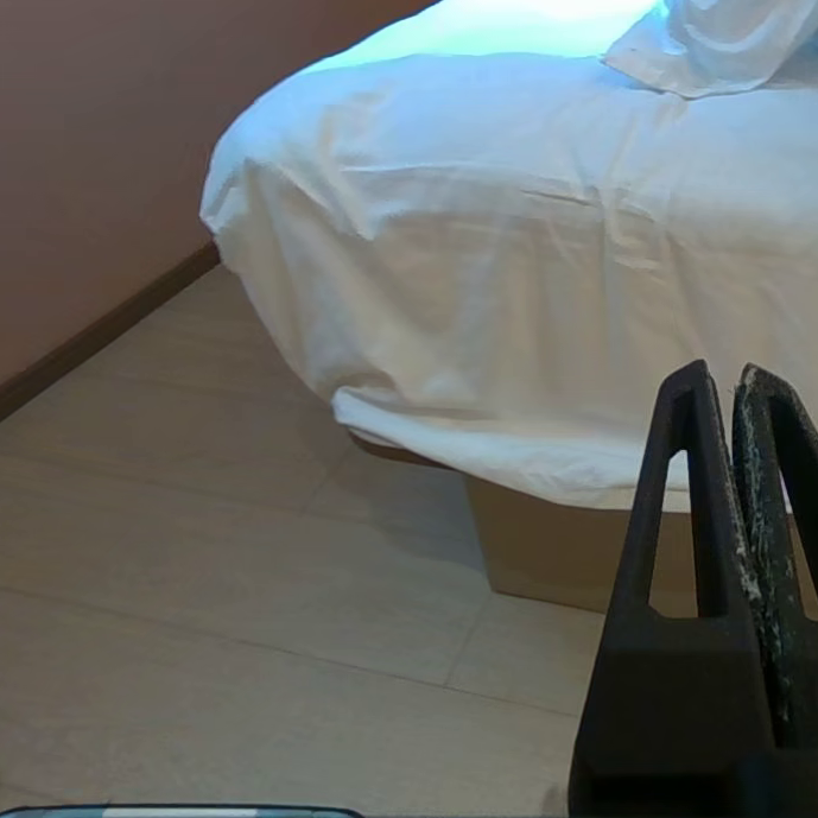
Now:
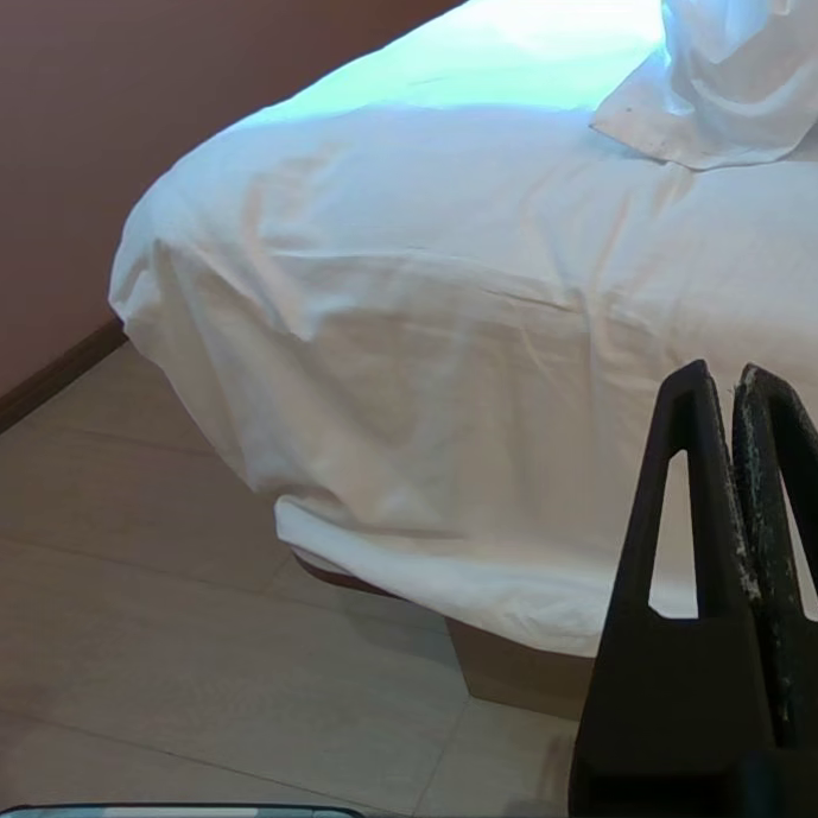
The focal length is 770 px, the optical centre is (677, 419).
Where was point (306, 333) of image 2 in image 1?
[369, 233]
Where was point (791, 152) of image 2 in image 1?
[765, 82]
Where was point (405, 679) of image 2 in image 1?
[434, 579]
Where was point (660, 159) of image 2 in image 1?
[659, 89]
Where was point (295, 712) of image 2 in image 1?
[337, 607]
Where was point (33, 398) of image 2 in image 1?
[84, 349]
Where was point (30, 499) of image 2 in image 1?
[88, 435]
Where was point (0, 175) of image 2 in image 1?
[57, 142]
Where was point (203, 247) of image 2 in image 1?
[285, 164]
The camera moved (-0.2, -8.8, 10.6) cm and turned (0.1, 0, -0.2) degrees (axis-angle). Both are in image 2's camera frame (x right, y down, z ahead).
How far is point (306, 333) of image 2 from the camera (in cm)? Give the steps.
Same point in image 1: (369, 233)
Lens distortion: small
Without the rotation = (369, 233) rotated by (-0.1, 0, 0.2) degrees = (370, 233)
Parallax in y = 233 - 333 = -100 px
Pixels from centre = 233 - 419 = -186 px
Depth = (focal length × move down - pixels from centre × move ahead) / parallax = (770 × (-8.8) - (-186) × 10.6) / (-100) = (-6776 - (-1971.6)) / (-100) = -4804.4 / (-100) = 48.0 cm
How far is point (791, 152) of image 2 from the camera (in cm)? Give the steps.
Same point in image 1: (765, 82)
Lens distortion: small
Without the rotation = (765, 82) rotated by (-0.1, 0, 0.2) degrees = (766, 84)
Parallax in y = 84 - 152 = -68 px
Pixels from centre = 84 - 419 = -335 px
Depth = (focal length × move down - pixels from centre × move ahead) / parallax = (770 × (-8.8) - (-335) × 10.6) / (-68) = (-6776 - (-3551)) / (-68) = -3225 / (-68) = 47.4 cm
